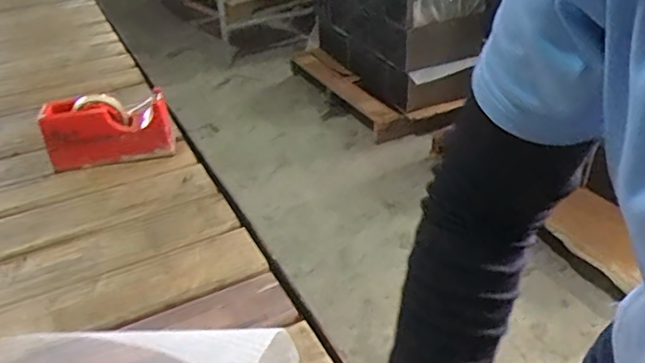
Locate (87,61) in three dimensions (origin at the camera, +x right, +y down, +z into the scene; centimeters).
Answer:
(-57.1, -29.1, 131.6)

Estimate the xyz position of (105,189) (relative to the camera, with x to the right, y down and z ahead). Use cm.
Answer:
(-34.8, 1.3, 87.0)

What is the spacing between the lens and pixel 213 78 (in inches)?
110.33

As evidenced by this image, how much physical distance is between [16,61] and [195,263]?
2.841 ft

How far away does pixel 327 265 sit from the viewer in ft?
5.589

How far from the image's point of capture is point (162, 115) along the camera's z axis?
0.950 meters

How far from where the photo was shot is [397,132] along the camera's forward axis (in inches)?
92.45

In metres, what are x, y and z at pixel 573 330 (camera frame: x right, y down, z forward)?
(0.678, 0.403, 1.465)

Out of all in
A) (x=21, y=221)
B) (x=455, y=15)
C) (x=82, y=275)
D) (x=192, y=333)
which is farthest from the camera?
(x=455, y=15)

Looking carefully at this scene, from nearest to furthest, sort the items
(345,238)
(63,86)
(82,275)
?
1. (82,275)
2. (63,86)
3. (345,238)

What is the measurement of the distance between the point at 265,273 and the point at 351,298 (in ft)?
2.984

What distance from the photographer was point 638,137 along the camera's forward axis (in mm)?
215

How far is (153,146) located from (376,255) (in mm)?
940

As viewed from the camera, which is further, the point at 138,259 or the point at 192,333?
the point at 138,259

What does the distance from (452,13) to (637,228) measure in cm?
220.2

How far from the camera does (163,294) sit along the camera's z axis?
0.683m

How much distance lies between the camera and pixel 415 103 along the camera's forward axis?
2306 mm

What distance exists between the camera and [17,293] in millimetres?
700

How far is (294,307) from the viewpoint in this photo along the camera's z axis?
66.0 centimetres

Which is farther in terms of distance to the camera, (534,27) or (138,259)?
(138,259)

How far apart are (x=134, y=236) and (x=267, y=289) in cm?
22.6

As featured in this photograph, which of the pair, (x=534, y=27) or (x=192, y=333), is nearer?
(x=534, y=27)

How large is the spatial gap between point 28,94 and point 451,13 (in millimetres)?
1678
